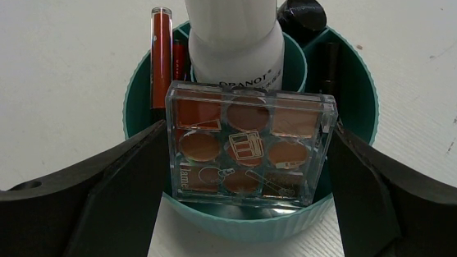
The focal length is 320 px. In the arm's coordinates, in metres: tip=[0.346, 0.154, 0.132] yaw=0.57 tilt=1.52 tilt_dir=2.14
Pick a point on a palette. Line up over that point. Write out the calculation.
Palette: pixel (246, 147)
Spot straight below the gripper: (249, 130)
Error right in the picture: about 0.000 m
Error up in the picture: about -0.009 m
Picture right, in the arm's axes = (cos(yaw), sin(yaw)) = (cos(0.57), sin(0.57)) = (0.842, 0.540)
Picture up, in the arm's axes = (-sin(yaw), cos(yaw)) = (-0.540, 0.842)
Move = error right * picture right + error up * picture up = 0.000 * (0.842, 0.540) + (-0.009) * (-0.540, 0.842) = (0.005, -0.008) m
Goal = tip + move = (0.346, 0.154) + (0.005, -0.008) = (0.351, 0.146) m
Length of the move = sqrt(0.005^2 + (-0.008)^2) = 0.009 m
Already lined up (within 0.02 m)? 0.009 < 0.02, so yes
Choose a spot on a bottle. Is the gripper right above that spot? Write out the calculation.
Bottle: pixel (230, 7)
Spot straight below the gripper: (249, 130)
Error right in the picture: about -0.005 m
Error up in the picture: about 0.018 m
Picture right, in the arm's axes = (cos(yaw), sin(yaw)) = (cos(0.57), sin(0.57)) = (0.842, 0.540)
Picture up, in the arm's axes = (-sin(yaw), cos(yaw)) = (-0.540, 0.842)
Move = error right * picture right + error up * picture up = -0.005 * (0.842, 0.540) + 0.018 * (-0.540, 0.842) = (-0.014, 0.012) m
Goal = tip + move = (0.346, 0.154) + (-0.014, 0.012) = (0.332, 0.166) m
Length of the move = sqrt((-0.014)^2 + 0.012^2) = 0.018 m
Lined up (within 0.02 m)? 0.018 < 0.02, so yes
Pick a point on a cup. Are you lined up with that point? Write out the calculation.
Cup: pixel (354, 98)
Spot straight below the gripper: (249, 130)
Error right in the picture: about 0.067 m
Error up in the picture: about 0.049 m
Picture right, in the arm's axes = (cos(yaw), sin(yaw)) = (cos(0.57), sin(0.57)) = (0.842, 0.540)
Picture up, in the arm's axes = (-sin(yaw), cos(yaw)) = (-0.540, 0.842)
Move = error right * picture right + error up * picture up = 0.067 * (0.842, 0.540) + 0.049 * (-0.540, 0.842) = (0.030, 0.077) m
Goal = tip + move = (0.346, 0.154) + (0.030, 0.077) = (0.376, 0.231) m
Length of the move = sqrt(0.030^2 + 0.077^2) = 0.083 m
Lined up (within 0.02 m)? 0.083 >= 0.02, so no
